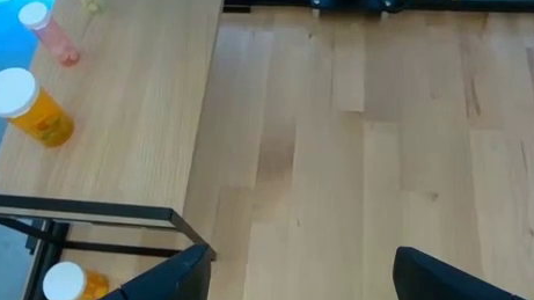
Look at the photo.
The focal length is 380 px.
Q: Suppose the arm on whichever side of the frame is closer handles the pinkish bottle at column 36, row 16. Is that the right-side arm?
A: no
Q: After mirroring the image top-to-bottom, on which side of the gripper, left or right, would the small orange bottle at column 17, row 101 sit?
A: left
